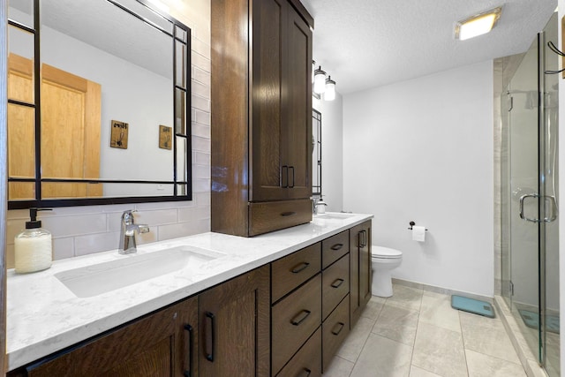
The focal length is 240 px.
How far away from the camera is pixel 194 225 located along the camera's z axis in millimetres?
1339

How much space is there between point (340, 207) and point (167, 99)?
253cm

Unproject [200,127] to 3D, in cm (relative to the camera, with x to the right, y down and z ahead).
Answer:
(-47, -35, 138)

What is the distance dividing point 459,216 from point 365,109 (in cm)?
167

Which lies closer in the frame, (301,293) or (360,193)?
(301,293)

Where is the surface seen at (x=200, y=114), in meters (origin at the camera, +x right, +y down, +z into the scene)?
(-0.47, -0.43, 1.38)

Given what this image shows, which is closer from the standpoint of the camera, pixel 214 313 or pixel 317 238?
pixel 214 313

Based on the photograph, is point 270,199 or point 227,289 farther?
point 270,199

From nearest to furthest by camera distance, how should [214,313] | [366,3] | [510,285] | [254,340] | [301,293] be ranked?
[214,313], [254,340], [301,293], [366,3], [510,285]

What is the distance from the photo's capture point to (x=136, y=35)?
111 cm

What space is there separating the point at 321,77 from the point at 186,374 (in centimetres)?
237

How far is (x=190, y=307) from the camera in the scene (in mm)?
650

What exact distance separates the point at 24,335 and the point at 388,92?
11.2 feet

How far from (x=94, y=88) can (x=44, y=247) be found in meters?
0.63

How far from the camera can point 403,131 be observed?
2842 mm

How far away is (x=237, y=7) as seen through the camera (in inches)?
51.3

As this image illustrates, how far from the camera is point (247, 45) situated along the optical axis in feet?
4.10

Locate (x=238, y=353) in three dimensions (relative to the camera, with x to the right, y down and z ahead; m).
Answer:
(-0.15, 0.56, 0.81)

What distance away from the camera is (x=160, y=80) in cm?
120

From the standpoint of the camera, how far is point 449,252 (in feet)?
8.45

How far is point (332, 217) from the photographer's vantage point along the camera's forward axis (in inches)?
95.0

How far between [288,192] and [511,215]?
2138 millimetres

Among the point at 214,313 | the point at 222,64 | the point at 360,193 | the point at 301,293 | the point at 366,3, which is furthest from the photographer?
the point at 360,193
